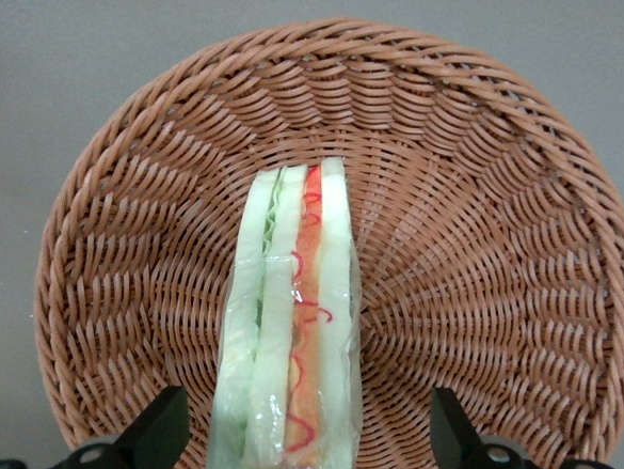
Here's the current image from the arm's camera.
Q1. 4 centimetres forward along the gripper axis — would that still leave it short of the basket at (511,234)? Reply YES or NO.
A1. YES

Q2. What is the separation between the fingertips and the sandwich at (290,342) (cm)? Just the number.
A2. 2.8

Q3. Does the basket at (511,234) sit on the left-hand side of the gripper in this picture? Reply YES or NO.
A3. NO

Q4. To aim straight at the basket at (511,234), how far up or down in the gripper's frame should the gripper travel (cm)?
A4. up by 5.6

